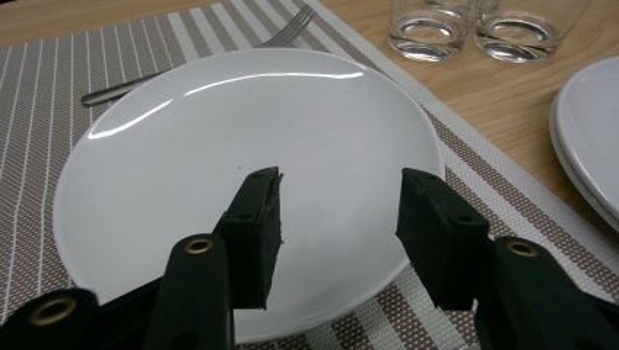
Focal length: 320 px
The camera is separated from point (48,43) by 11 in.
The actual distance between point (45,130) and point (403,60) is close to 11 in.
Taking depth into account, point (605,258) and point (459,31) are 7 in apart.
Measured from the camera, point (459,31) is 9 in away.
